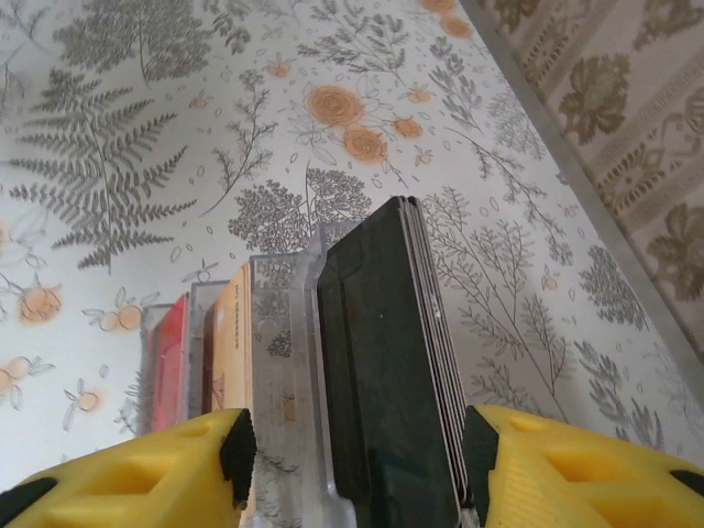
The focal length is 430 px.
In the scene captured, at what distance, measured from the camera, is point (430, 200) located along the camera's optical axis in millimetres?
286

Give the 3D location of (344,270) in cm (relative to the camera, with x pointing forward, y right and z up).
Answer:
(14.4, -0.3, -0.2)

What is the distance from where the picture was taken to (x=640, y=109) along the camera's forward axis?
29.6cm

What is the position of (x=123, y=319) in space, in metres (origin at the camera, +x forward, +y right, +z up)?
(0.218, -0.118, -0.029)

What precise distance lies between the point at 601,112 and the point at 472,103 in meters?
0.10

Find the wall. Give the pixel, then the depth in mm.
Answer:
(616, 99), 312 mm

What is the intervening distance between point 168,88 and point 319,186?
129 mm

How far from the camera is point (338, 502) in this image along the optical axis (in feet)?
0.40

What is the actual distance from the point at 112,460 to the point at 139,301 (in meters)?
0.17

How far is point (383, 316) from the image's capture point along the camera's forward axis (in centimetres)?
12.6

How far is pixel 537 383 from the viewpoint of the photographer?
0.24 metres

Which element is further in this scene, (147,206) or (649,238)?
(649,238)

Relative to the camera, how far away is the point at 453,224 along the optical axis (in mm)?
280

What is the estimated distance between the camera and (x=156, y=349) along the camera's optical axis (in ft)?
0.65

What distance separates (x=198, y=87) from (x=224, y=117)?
34 mm

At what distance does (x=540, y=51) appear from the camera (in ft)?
1.24

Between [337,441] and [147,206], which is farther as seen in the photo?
[147,206]

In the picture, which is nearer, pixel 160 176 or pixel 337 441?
pixel 337 441
